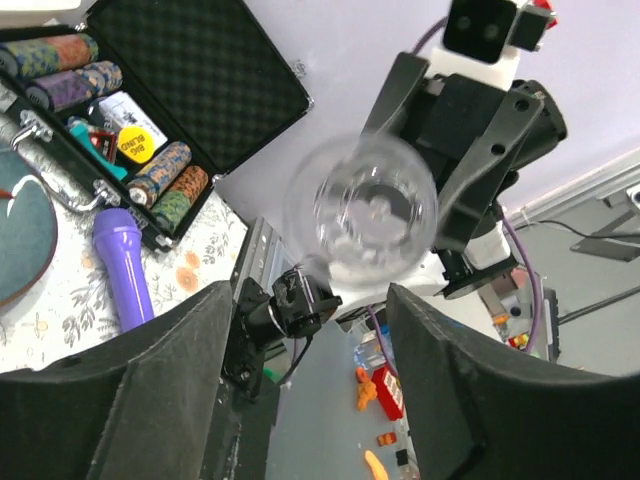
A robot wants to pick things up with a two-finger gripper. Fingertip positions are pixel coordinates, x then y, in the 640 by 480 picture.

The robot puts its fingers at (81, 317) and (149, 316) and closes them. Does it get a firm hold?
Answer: No

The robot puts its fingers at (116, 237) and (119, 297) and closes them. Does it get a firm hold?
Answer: No

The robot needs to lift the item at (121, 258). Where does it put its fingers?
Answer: [[86, 266], [145, 265]]

